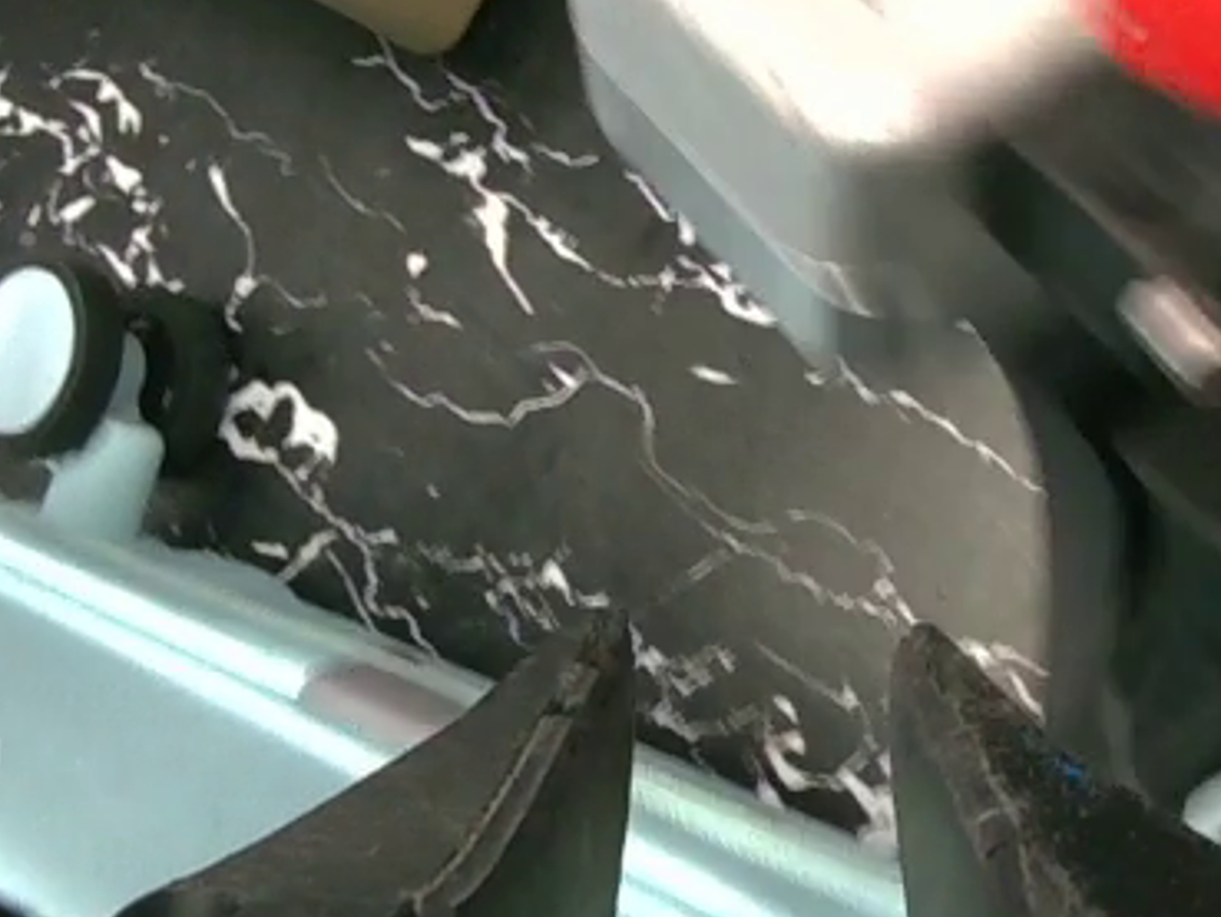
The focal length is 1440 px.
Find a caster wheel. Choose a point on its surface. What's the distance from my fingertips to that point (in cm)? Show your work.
Where the fingertips would meet: pixel (755, 645), depth ≈ 14.9 cm
Caster wheel: pixel (38, 369), depth ≈ 37.4 cm
Forward = object depth - fingertip depth = 37.4 - 14.9 = 22.5 cm
Right of the fingertips ≈ -19.2 cm
Down from the fingertips ≈ -4.5 cm
Total distance = sqrt(forward^2 + right^2 + down^2) = sqrt(22.5^2 + (-19.2)^2 + (-4.5)^2) = 29.9 cm
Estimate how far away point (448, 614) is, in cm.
38.5
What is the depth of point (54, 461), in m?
0.383
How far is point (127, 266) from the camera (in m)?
0.430
